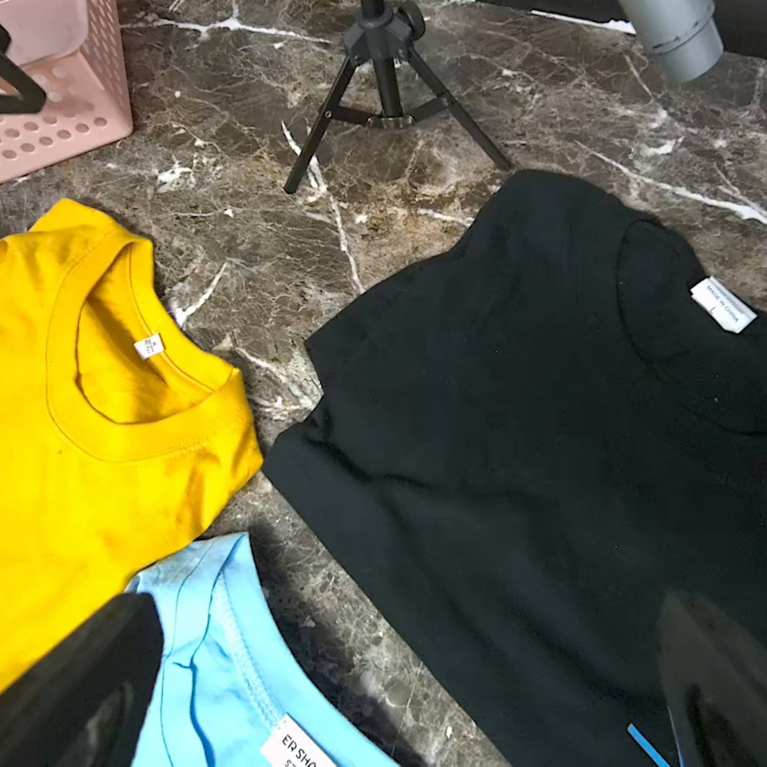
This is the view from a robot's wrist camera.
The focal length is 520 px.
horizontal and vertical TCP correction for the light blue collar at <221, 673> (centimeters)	left 8.5, then down 16.0
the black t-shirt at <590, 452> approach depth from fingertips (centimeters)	15.4
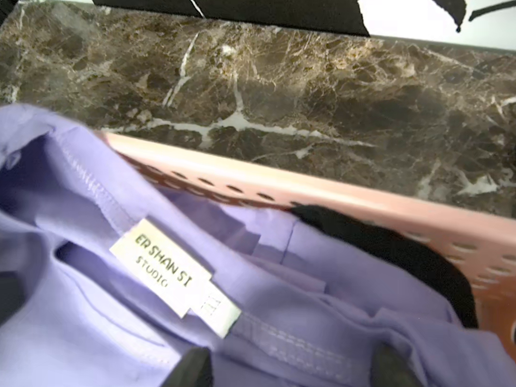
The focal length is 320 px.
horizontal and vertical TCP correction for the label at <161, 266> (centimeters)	left 4.8, then up 0.6
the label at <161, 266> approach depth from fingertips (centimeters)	3.0
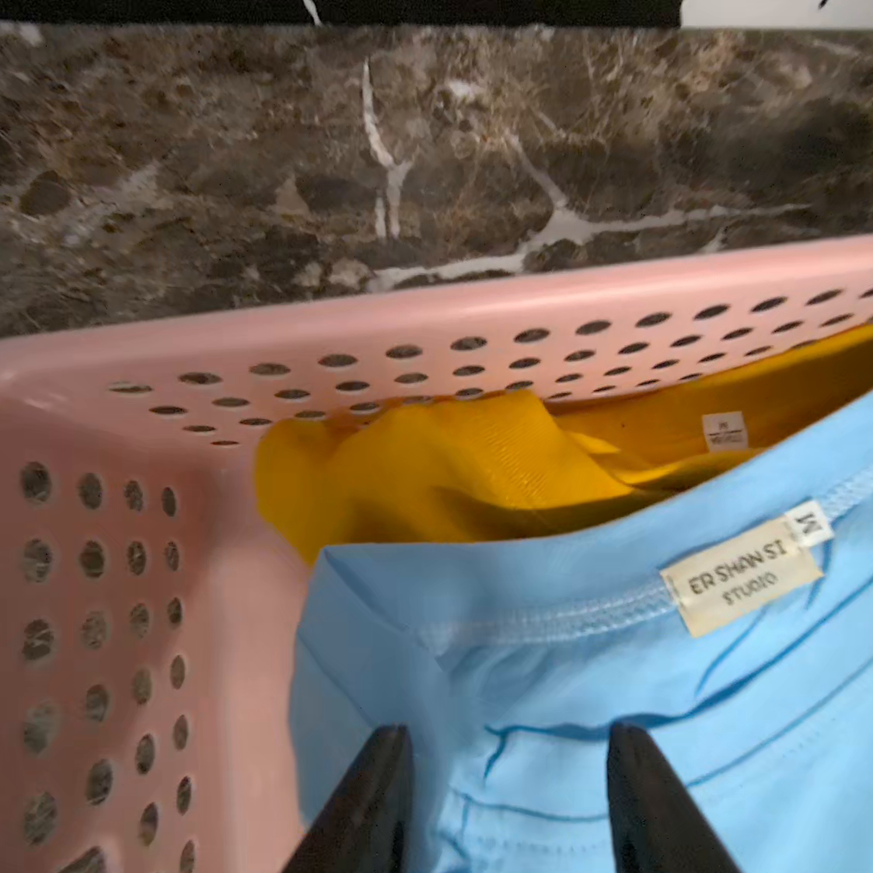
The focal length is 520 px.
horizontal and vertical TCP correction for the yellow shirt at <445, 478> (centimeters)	left 1.7, then up 2.2
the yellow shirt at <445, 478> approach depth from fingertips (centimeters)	5.6
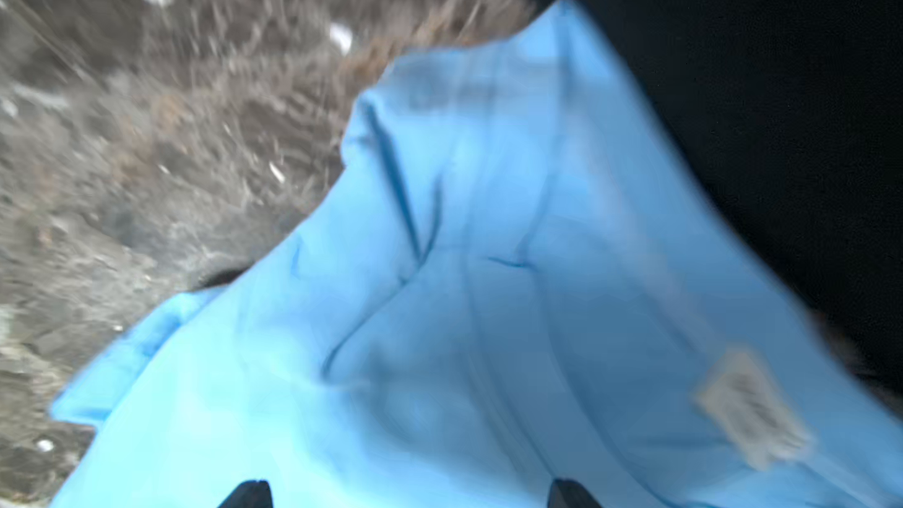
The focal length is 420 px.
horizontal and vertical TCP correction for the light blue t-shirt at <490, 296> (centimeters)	right 2.5, then up 2.3
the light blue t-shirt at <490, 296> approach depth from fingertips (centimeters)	4.4
